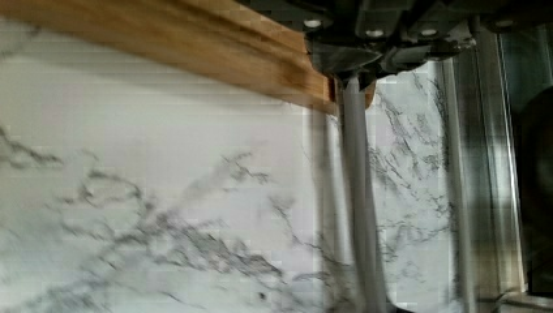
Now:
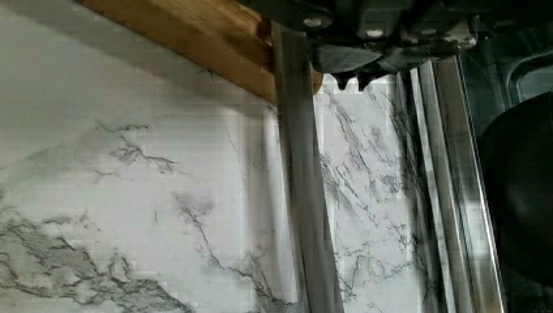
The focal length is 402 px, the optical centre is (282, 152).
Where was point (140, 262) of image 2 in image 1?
[251, 244]
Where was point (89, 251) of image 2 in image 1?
[223, 240]
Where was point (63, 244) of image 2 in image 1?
[209, 237]
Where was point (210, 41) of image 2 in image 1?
[291, 87]
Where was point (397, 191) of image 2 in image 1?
[438, 167]
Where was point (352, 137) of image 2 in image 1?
[399, 128]
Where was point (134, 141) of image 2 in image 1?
[244, 165]
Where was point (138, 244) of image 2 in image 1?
[250, 233]
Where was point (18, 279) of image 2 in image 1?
[189, 261]
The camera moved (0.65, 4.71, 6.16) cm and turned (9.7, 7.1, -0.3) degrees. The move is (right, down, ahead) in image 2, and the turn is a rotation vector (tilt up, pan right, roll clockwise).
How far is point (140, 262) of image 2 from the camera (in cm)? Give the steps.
Same point in image 1: (251, 244)
Lens distortion: small
With the camera's turn undone = (251, 244) rotated by (-9.7, -7.1, 0.3) degrees = (196, 321)
Disparity in y = 321 − 262 = 59 px
Pixels from centre = 321 − 152 = 169 px
Depth = (focal length × move down − pixels from centre × move ahead) ÷ disparity = (402 × 4.71 − 169 × 6.16) ÷ 59 = (1893.42 − 1041.04) ÷ 59 = 852.38 ÷ 59 = 14.4 cm
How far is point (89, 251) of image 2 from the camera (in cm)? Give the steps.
Same point in image 1: (223, 240)
Lens distortion: small
With the camera's turn undone = (223, 240) rotated by (-9.7, -7.1, 0.3) degrees = (165, 318)
Disparity in x = 165 − 89 = 76 px
Pixels from centre = 165 − 282 = -117 px
Depth = (focal length × move right − pixels from centre × move ahead) ÷ disparity = (402 × 0.65 − (-117) × 6.16) ÷ 76 = (261.3 − (-720.72)) ÷ 76 = 982.02 ÷ 76 = 12.9 cm
